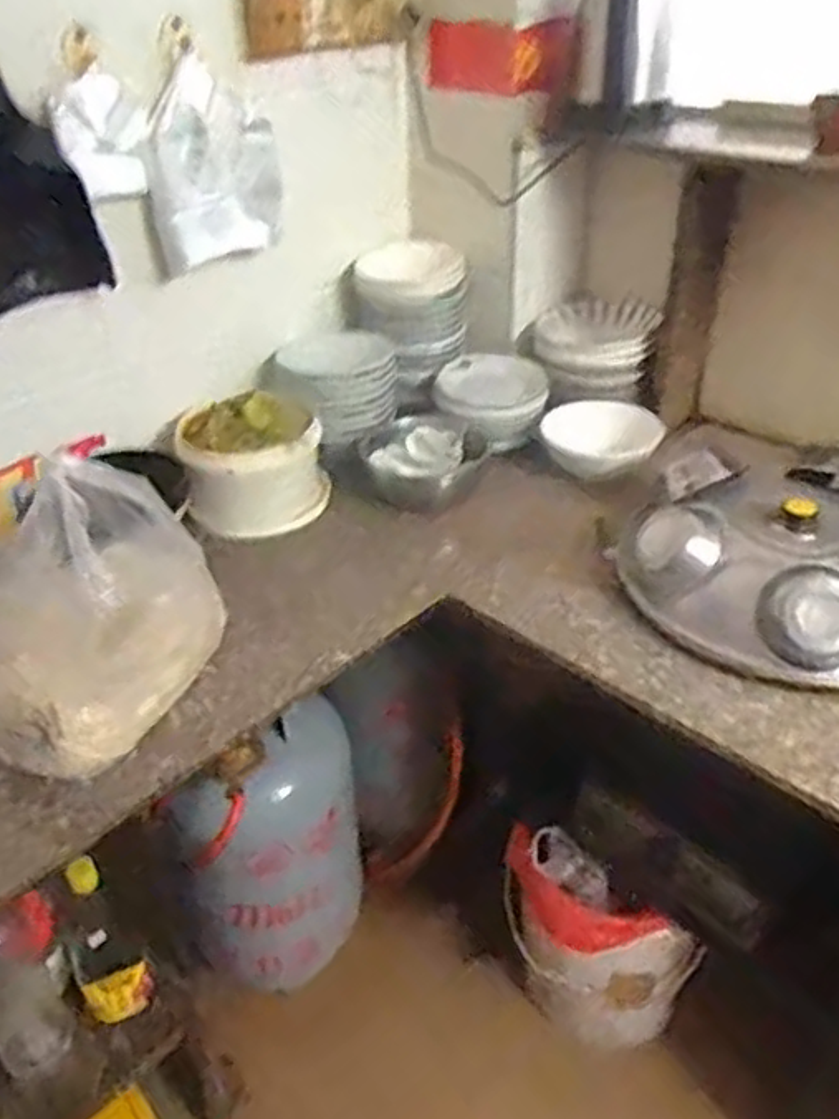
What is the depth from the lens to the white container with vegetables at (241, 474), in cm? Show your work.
Edges: (170, 441), (321, 441)
Physical size across the line of sight ≈ 22.1 cm
Apparent size = 321 - 170 = 151 px
Focal length ≈ 930 px
Distance from the camera = focal length × physical size / apparent size = 930 × 22.1 / 151 = 136.1 cm
